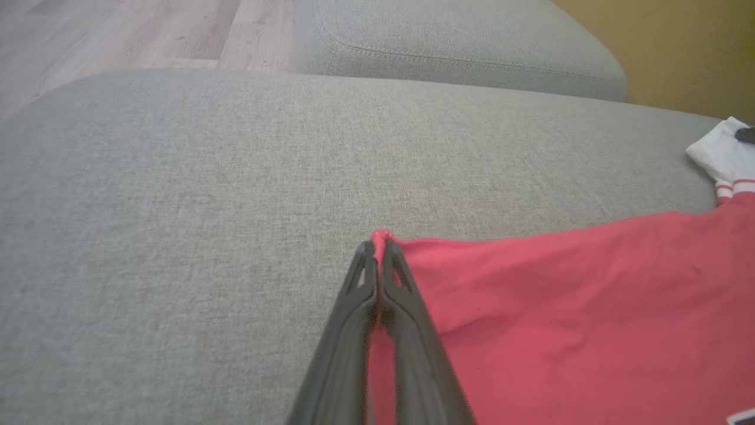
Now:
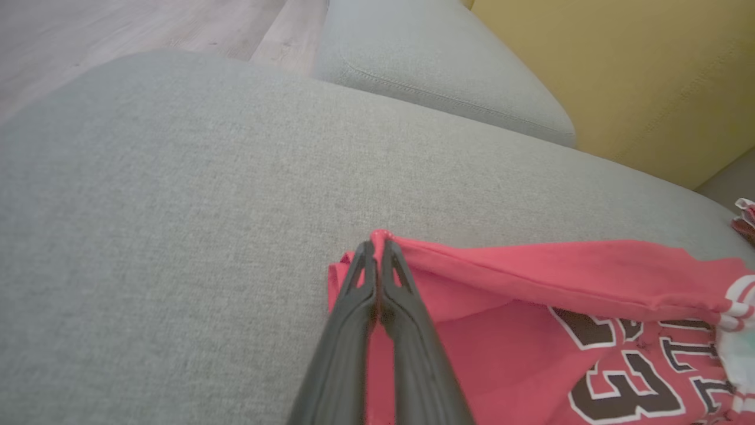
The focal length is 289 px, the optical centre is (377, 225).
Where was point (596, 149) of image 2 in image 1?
[652, 94]
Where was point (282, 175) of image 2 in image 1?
[271, 286]
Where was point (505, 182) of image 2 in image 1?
[607, 198]
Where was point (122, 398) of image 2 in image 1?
out of view
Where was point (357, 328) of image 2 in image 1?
on the gripper
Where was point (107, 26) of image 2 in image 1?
[63, 42]
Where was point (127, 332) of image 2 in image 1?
out of view
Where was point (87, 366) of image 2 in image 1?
out of view
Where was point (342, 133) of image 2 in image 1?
[353, 170]
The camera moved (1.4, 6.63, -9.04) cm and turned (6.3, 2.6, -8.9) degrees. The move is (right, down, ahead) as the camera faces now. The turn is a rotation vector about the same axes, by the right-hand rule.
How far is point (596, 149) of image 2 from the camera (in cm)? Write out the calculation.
Match in image 1: (652, 94)
Lens distortion: too large to triangulate
Depth ≈ 62.2 cm
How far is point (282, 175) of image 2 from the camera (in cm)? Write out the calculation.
Match in image 1: (271, 286)
Lens distortion: small
Without the rotation = (271, 286) rotated by (-6.3, -2.6, 8.9) degrees = (242, 302)
Disparity in y = 302 − 175 = 127 px
Pixels from centre = 302 − 225 = 77 px
Depth = (focal length × move down − pixels from centre × move ahead) / disparity = (289 × 6.63 − 77 × (-9.04)) / 127 = (1916.07 − (-696.08)) / 127 = 2612.15 / 127 = 20.6 cm
